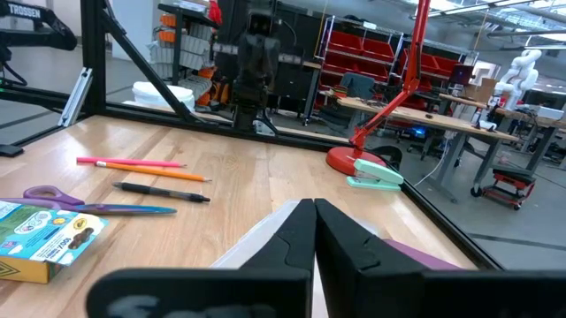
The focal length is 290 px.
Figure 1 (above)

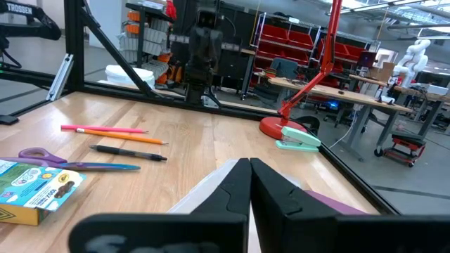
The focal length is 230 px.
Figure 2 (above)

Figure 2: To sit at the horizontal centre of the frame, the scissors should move right.
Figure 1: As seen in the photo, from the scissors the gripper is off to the right.
